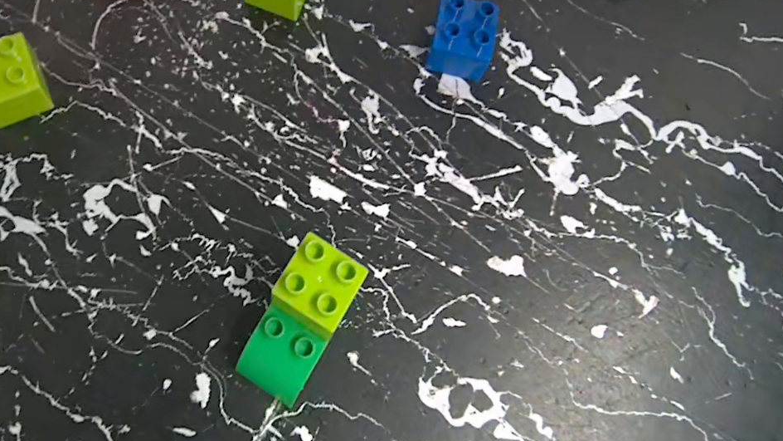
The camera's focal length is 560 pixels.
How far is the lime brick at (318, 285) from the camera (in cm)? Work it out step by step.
Real size: about 3.4 cm
Edges: (297, 319), (340, 252)
Apparent size = sqrt((340 - 297)^2 + (319 - 252)^2) = 80 px
Depth = focal length * real size / apparent size = 560 * 3.4 / 80 = 23.8 cm
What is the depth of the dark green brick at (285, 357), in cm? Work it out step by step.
Real size: about 3.1 cm
Edges: (251, 336), (310, 373)
Apparent size = sqrt((310 - 251)^2 + (373 - 336)^2) = 70 px
Depth = focal length * real size / apparent size = 560 * 3.1 / 70 = 24.8 cm
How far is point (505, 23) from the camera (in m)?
0.317
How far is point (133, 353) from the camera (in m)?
0.268
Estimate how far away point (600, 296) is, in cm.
28.5
